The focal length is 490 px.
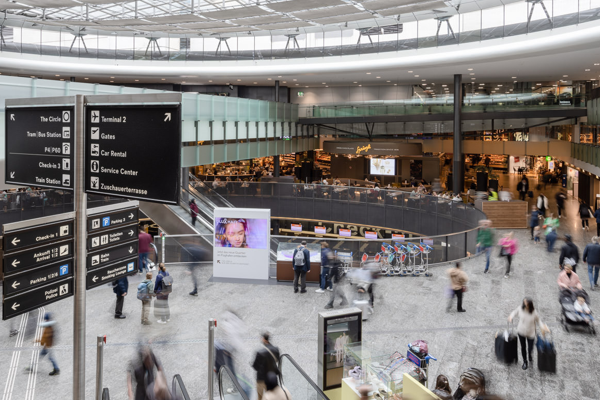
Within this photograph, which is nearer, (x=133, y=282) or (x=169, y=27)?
(x=133, y=282)

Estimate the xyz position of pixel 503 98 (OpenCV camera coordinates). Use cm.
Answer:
(1362, -688, 3377)

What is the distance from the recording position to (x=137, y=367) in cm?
648

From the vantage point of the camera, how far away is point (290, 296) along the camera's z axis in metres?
13.1

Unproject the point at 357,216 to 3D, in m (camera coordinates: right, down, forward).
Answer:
(3.17, 0.88, 27.99)

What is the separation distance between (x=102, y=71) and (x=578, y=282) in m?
27.2

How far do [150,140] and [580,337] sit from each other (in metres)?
9.90

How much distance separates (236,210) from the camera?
14404mm

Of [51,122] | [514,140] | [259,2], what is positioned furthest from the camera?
[514,140]

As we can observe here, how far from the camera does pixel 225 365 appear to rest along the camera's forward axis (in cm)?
730

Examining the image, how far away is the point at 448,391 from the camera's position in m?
7.27

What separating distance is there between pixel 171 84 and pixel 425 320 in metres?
30.9

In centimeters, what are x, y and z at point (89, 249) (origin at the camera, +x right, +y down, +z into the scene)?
(-286, 66, 638)

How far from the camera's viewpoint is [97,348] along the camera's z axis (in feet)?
22.2

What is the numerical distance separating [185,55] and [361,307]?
78.7 feet

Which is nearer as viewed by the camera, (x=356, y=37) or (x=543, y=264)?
(x=543, y=264)

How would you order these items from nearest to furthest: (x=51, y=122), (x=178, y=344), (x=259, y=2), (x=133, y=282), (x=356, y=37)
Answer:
1. (x=51, y=122)
2. (x=178, y=344)
3. (x=133, y=282)
4. (x=259, y=2)
5. (x=356, y=37)

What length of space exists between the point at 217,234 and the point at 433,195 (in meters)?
14.1

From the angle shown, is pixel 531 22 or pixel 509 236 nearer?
pixel 509 236

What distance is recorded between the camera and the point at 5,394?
7.43m

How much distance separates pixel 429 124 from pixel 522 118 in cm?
625

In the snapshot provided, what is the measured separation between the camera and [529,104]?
3341 cm

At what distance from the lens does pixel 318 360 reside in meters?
8.31
